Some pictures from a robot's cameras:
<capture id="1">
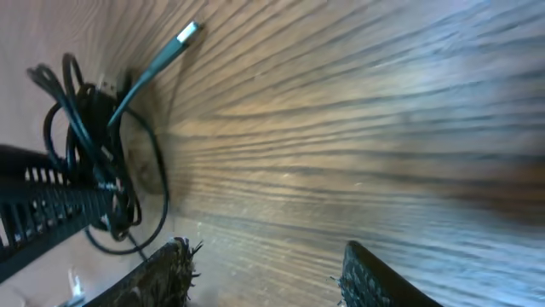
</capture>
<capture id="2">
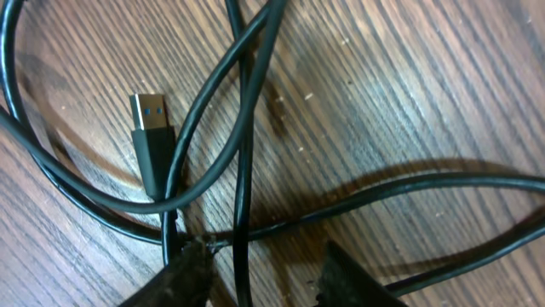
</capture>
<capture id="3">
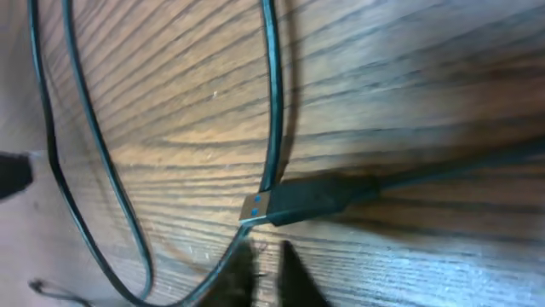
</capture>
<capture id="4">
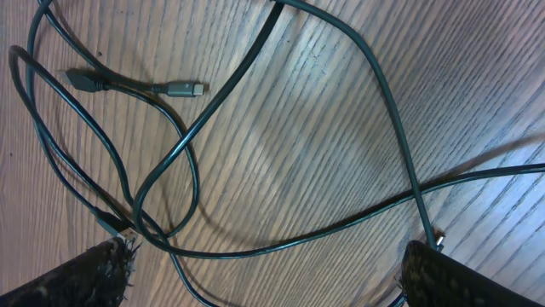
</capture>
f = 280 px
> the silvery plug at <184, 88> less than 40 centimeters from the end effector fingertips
Yes
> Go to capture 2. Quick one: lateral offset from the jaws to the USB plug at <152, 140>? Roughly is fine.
Probably 4 centimeters left.
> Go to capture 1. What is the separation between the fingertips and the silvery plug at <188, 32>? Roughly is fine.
15 centimeters away.
